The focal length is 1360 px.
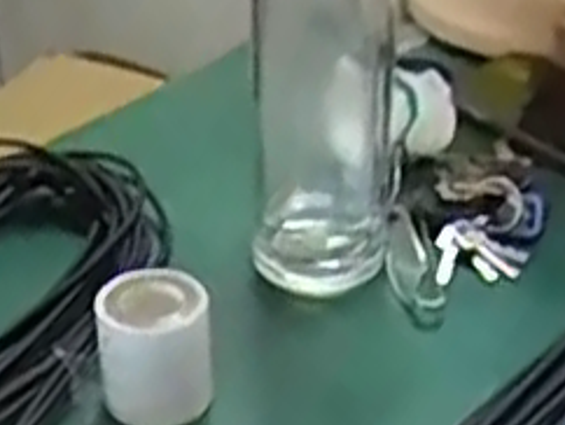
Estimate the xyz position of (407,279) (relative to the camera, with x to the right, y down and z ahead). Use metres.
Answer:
(0.058, 0.031, 0.632)

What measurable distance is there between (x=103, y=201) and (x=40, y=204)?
49 mm

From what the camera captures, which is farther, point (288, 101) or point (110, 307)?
point (288, 101)

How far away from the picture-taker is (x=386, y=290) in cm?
64.7

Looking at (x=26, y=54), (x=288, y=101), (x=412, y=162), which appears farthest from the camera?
(x=26, y=54)

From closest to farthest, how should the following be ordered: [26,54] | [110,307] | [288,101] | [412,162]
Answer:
[110,307] → [288,101] → [412,162] → [26,54]

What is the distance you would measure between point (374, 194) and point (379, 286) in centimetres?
4.5

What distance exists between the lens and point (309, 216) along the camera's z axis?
0.645 meters

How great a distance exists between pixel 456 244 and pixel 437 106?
0.101m

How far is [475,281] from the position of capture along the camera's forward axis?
654 millimetres

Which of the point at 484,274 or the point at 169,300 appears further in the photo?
the point at 484,274

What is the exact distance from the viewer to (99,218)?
686 mm

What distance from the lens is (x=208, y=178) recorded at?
732 millimetres

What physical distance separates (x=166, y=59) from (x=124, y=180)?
920 millimetres

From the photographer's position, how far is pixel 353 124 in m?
0.669

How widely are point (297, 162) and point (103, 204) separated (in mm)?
107

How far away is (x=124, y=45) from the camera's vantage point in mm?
1637

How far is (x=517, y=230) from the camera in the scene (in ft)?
2.233

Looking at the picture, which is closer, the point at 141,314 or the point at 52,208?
the point at 141,314

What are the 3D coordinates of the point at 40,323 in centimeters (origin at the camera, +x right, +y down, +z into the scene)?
(-10.5, 4.8, 58.7)

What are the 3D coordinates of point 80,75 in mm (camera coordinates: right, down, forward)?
(-235, -158, 1581)

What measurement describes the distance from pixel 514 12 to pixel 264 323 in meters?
0.395

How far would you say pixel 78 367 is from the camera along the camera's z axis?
1.839ft
